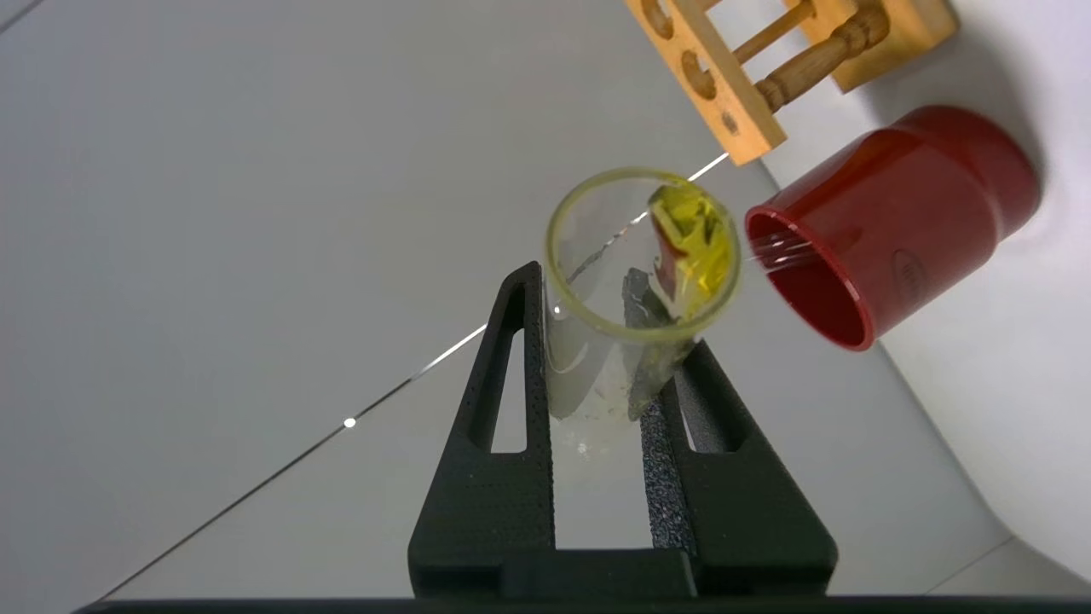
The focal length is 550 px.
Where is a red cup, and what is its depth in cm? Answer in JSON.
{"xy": [903, 210], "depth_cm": 22.0}
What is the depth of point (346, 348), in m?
0.46
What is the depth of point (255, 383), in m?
0.47
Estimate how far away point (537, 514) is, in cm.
7.3
